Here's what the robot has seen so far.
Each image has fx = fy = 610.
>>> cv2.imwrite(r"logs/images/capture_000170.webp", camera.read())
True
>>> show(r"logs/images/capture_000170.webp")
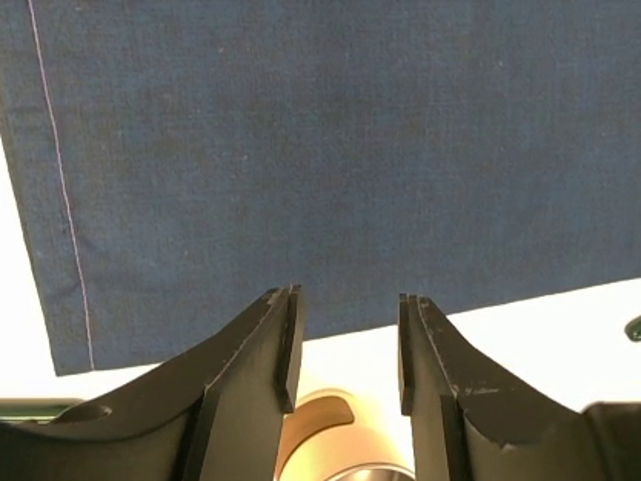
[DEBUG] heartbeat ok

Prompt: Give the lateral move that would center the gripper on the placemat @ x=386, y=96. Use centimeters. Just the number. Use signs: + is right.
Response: 1.3

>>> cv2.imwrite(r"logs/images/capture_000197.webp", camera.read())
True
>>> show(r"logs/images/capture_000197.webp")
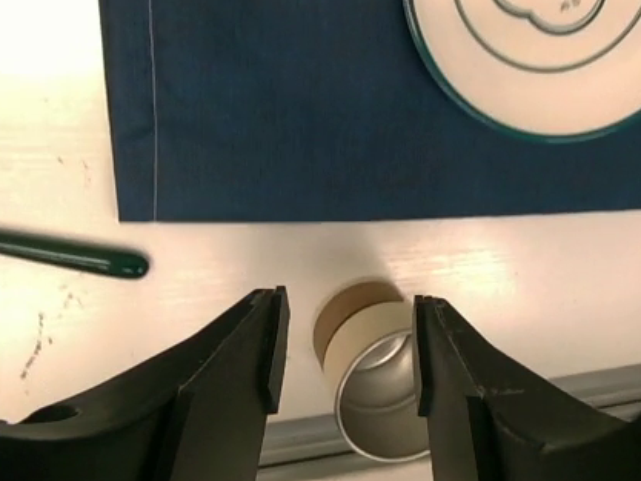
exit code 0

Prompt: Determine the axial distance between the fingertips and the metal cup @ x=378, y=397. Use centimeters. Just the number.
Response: 7.2

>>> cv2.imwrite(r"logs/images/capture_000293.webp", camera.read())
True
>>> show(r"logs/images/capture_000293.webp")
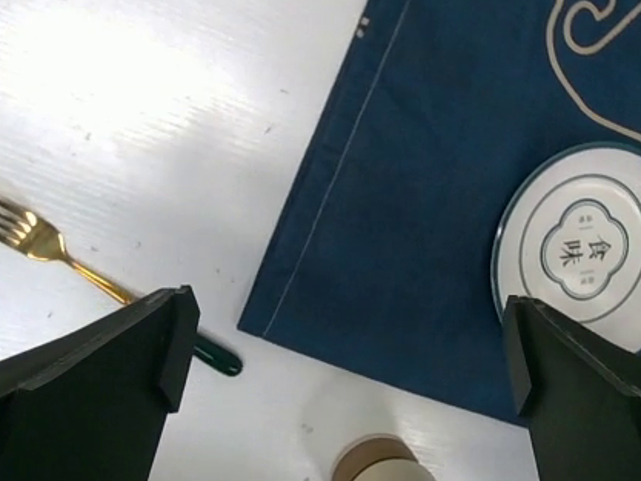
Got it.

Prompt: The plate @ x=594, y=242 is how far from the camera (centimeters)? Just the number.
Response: 46.9

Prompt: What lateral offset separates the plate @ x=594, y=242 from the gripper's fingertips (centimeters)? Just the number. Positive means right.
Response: 17.8

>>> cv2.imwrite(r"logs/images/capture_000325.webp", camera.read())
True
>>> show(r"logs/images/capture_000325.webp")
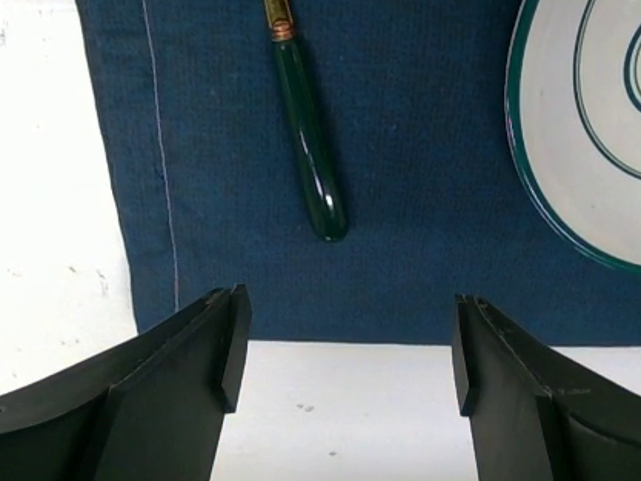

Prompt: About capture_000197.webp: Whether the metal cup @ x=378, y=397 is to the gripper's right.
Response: yes

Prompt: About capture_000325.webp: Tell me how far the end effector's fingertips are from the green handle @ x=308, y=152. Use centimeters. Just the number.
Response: 9.3

